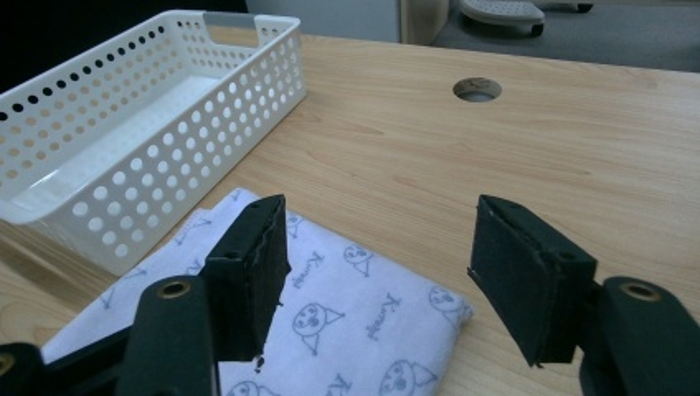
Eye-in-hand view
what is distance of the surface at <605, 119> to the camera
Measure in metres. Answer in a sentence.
The estimated depth of the surface at <605, 119> from the camera is 0.319 m.
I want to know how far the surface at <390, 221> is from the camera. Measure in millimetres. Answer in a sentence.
Seen from the camera, the surface at <390, 221> lies at a depth of 271 mm.
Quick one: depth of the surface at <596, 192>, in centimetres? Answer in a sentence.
The surface at <596, 192> appears at a camera distance of 26.5 cm.
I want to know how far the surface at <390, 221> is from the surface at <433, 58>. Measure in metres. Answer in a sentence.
The actual distance between the surface at <390, 221> and the surface at <433, 58> is close to 0.263 m.
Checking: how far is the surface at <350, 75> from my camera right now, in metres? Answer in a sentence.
Measured from the camera, the surface at <350, 75> is 0.435 m away.
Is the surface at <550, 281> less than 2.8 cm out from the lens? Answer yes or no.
No.
